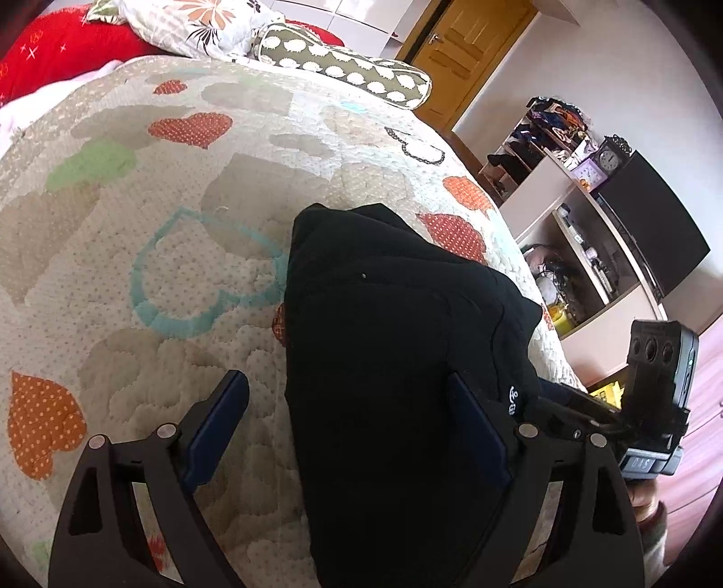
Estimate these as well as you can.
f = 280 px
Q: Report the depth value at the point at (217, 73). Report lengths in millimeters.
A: ~292 mm
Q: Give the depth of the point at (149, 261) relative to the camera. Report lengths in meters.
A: ~0.127 m
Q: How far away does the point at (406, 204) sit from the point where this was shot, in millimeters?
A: ~259 mm
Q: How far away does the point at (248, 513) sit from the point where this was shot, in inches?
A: ~3.4 in
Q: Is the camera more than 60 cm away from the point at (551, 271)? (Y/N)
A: Y
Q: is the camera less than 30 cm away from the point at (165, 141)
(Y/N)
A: Y
